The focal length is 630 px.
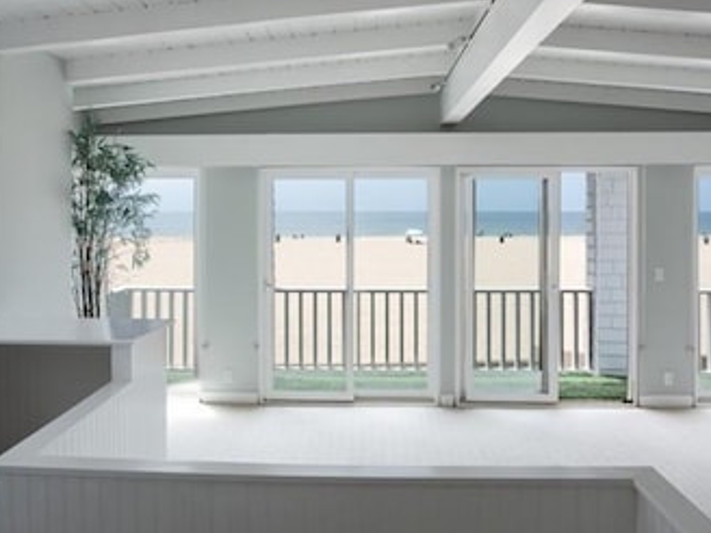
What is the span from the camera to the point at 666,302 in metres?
5.60

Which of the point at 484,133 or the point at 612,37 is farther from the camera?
the point at 484,133

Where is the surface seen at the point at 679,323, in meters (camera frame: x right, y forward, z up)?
(2.78, 5.61, -0.47)

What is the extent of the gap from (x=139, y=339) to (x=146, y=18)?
70.5 inches

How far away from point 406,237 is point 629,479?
12.4 feet

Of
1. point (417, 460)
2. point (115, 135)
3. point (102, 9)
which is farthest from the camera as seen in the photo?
point (115, 135)

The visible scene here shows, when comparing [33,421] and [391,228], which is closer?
[33,421]

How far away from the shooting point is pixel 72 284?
15.4 ft

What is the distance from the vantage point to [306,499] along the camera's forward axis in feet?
6.58

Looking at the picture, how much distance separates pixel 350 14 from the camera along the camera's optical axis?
10.7 feet

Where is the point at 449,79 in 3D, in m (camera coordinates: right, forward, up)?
(0.73, 4.80, 1.47)

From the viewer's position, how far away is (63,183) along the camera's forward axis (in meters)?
4.59

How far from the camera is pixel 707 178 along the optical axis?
5.58 metres

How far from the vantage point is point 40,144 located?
4186mm

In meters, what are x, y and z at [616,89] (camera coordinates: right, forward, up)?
(2.22, 5.31, 1.52)

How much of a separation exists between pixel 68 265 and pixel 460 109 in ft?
10.3

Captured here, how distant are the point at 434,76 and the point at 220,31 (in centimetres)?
210

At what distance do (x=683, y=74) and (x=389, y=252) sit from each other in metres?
2.73

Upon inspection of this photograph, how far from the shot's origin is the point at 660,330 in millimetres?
5620

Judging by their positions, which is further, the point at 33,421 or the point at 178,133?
the point at 178,133

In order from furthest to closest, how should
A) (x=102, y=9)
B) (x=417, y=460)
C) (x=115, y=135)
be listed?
(x=115, y=135) > (x=417, y=460) > (x=102, y=9)

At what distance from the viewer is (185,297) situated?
5.91 meters

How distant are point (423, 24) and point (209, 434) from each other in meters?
3.31
